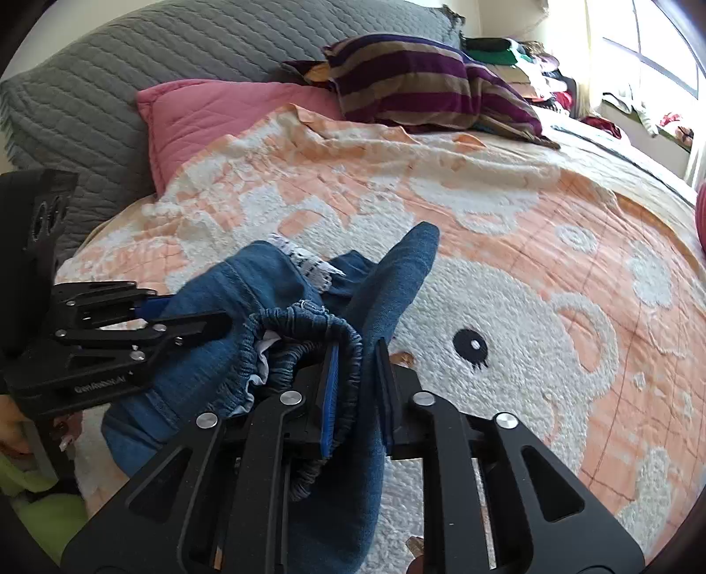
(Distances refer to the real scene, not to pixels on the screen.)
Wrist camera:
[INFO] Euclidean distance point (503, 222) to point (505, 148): 0.322 meters
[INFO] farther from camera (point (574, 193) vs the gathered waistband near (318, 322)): point (574, 193)
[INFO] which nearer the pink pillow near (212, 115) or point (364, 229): point (364, 229)
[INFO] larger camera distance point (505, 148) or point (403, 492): point (505, 148)
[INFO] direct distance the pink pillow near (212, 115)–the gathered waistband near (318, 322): 0.575 meters
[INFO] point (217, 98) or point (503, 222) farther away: point (217, 98)
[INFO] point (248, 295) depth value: 0.152 meters
